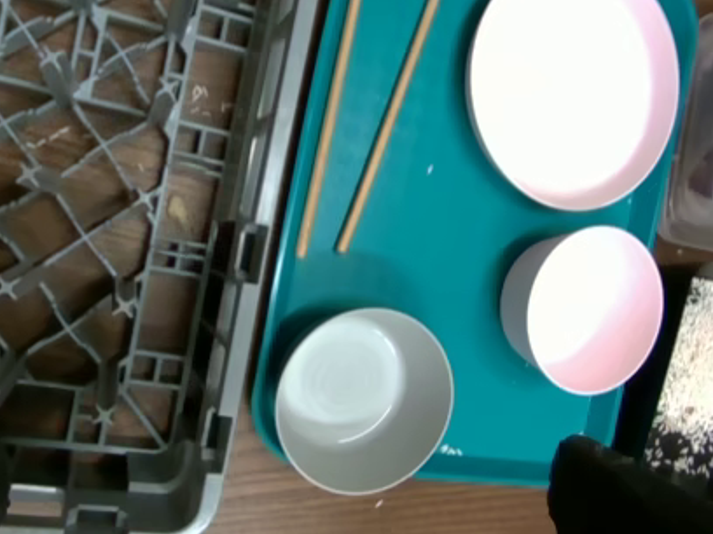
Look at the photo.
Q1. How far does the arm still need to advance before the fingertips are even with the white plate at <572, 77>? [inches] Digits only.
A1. 14.6

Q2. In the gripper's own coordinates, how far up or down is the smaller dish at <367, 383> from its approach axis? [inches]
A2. down 7.3

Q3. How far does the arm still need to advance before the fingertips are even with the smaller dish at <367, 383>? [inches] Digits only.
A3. 9.8

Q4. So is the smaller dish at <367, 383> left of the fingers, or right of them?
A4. right

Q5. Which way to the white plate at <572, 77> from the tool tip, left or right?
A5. right

